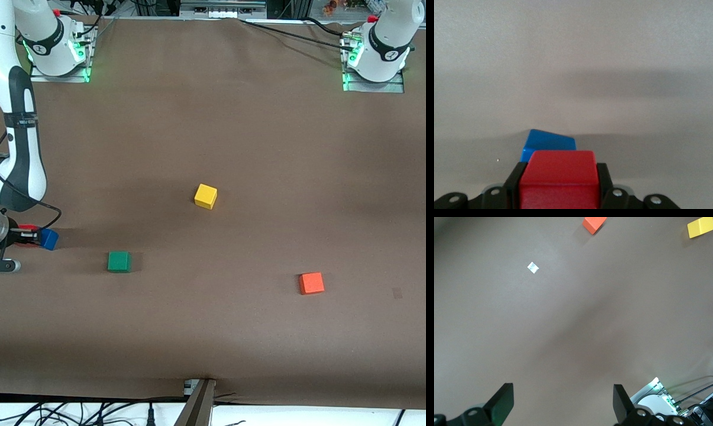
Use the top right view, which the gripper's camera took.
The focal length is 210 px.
1. Taking 40 centimetres as the threshold, is point x=613, y=145 beyond it from the camera?
A. No B. Yes
A
2. Please give distance of the blue cube at x=546, y=143 from point x=709, y=16.
A. 20.7 centimetres B. 56.2 centimetres C. 34.1 centimetres
A
3. Guess how far point x=558, y=149 is from the lens.
A. 96.0 centimetres B. 209.8 centimetres C. 20.1 centimetres D. 43.9 centimetres
C
